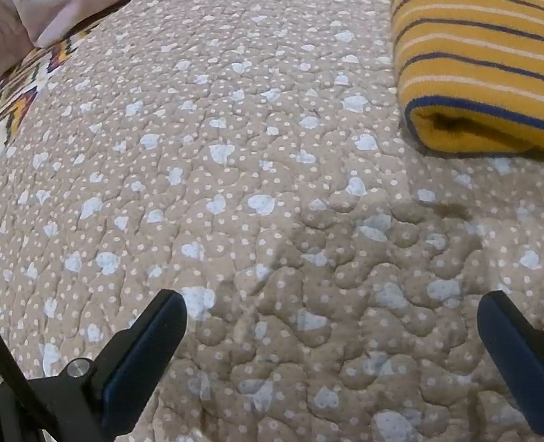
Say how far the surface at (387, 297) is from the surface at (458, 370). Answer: 46 millimetres
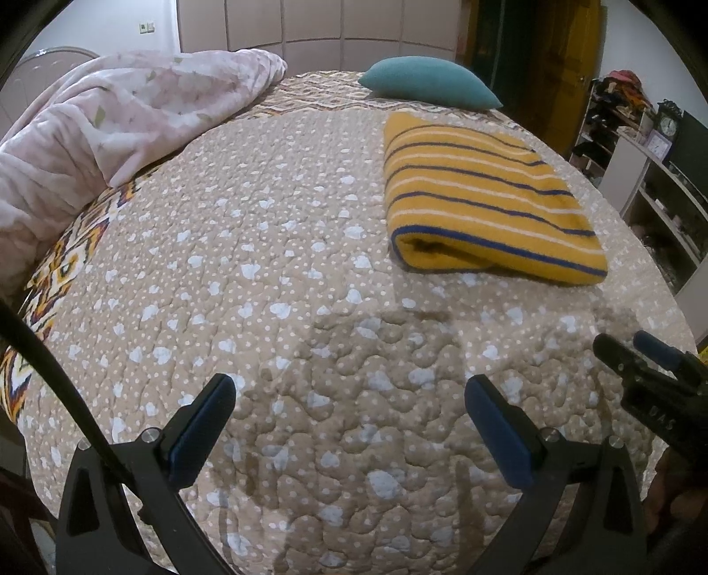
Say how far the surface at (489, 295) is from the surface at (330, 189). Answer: 193 millimetres
